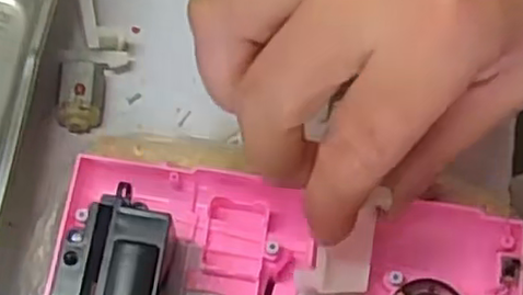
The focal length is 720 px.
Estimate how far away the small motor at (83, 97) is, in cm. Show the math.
Edge pixels: (84, 60), (77, 133)
True size ≈ 3.1 cm
Size in pixels = √((84 − 77)² + (133 − 60)²) = 73 px
Depth = focal length × true size ÷ size in pixels = 720 × 3.1 ÷ 73 = 30.6 cm
